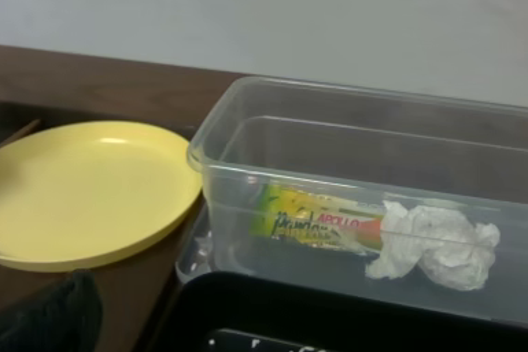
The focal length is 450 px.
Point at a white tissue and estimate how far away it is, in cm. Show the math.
Location: (431, 237)
Endpoints: (381, 240), (493, 254)
Size in the image = √((493 − 381)² + (254 − 240)²) = 113 px
Actual size ≈ 6.5 cm
Depth = focal length × actual size / size in the image = 450 × 6.5 / 113 = 25.9 cm
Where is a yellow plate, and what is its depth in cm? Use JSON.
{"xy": [81, 193], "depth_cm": 36.5}
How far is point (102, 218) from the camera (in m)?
0.343
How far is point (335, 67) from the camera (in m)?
0.608
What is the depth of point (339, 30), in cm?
58.3
